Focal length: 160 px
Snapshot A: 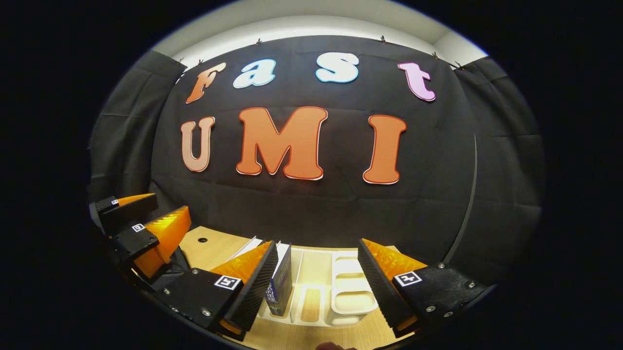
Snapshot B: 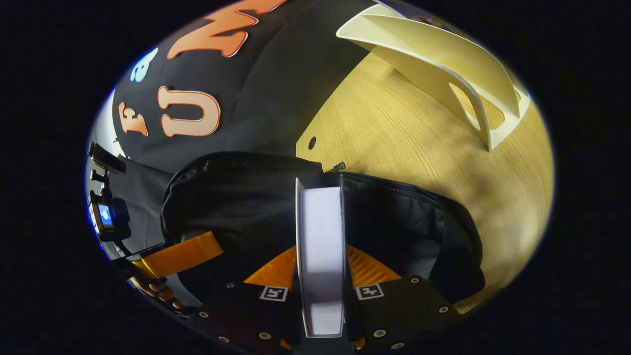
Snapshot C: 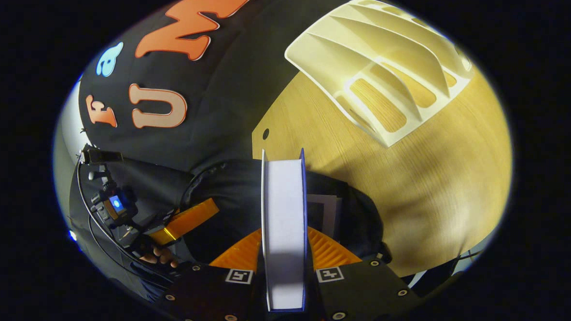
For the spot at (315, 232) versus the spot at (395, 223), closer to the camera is the spot at (315, 232).
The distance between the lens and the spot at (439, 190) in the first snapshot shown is 54 cm.
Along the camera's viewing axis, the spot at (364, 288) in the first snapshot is 24 cm out.
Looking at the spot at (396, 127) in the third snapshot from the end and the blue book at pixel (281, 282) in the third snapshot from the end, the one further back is the spot at (396, 127) in the third snapshot from the end.
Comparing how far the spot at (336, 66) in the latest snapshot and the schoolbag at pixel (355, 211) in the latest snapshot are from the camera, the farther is the spot at (336, 66) in the latest snapshot.
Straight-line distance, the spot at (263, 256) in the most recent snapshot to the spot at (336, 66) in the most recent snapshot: 39 cm.
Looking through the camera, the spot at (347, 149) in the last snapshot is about 31 cm away.
